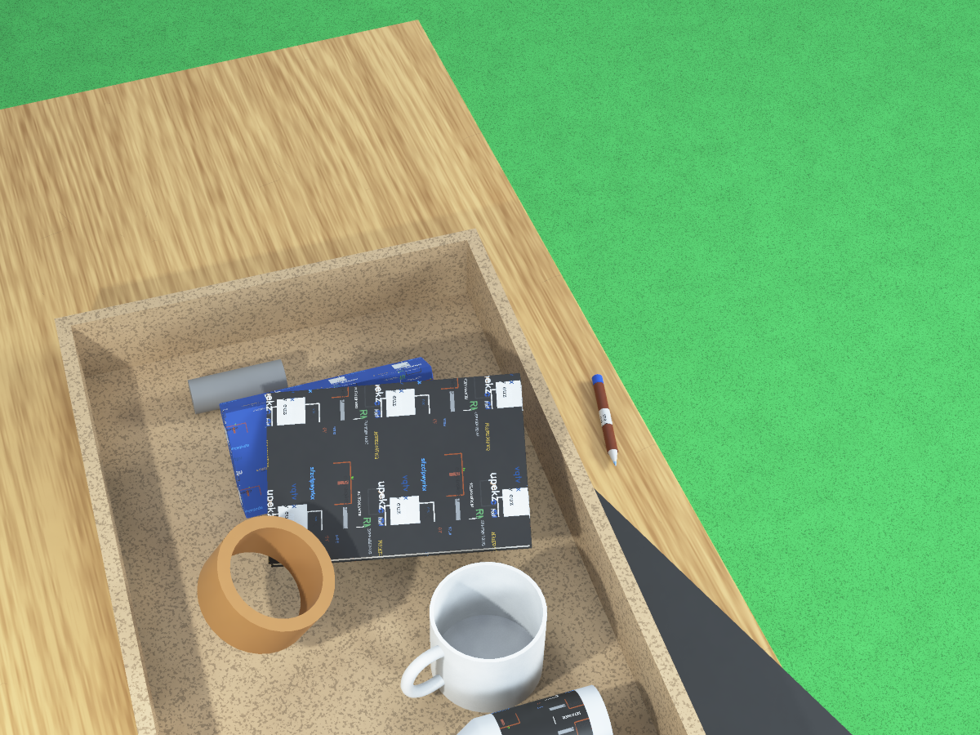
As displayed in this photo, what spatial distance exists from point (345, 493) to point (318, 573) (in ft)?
0.27

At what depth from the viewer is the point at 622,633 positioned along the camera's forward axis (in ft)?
4.28

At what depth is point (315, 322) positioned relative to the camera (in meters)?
1.54

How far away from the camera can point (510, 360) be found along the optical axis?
1465mm

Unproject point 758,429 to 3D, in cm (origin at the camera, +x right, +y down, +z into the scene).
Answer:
(44.3, 10.3, 265.0)

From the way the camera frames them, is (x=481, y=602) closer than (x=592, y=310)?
Yes

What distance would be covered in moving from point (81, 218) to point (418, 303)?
36.8 centimetres

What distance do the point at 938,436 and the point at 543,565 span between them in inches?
57.21

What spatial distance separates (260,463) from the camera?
136.6 centimetres

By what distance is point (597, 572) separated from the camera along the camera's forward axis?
52.66 inches

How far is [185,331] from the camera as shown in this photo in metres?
1.50

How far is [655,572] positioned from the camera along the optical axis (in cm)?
137.3

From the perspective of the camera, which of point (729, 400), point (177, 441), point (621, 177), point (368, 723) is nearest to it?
point (368, 723)

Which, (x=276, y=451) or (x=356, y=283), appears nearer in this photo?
(x=276, y=451)

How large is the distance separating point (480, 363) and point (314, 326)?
0.546 ft

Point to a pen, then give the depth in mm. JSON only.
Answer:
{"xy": [605, 417], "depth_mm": 1471}

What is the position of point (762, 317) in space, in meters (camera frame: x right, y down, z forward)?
(0.478, -0.088, 2.816)

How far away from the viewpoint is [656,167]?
306.7 cm
